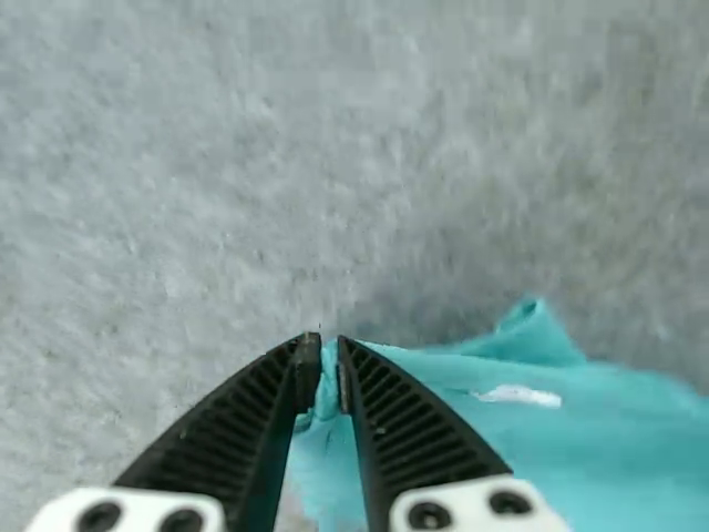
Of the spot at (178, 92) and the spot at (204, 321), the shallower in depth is the spot at (178, 92).
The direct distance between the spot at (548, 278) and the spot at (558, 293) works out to 0.6 centimeters.
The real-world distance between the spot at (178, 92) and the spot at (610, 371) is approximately 16.3 centimeters.
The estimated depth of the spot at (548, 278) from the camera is 16.4 centimeters.
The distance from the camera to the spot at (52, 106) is 15.2 centimeters.
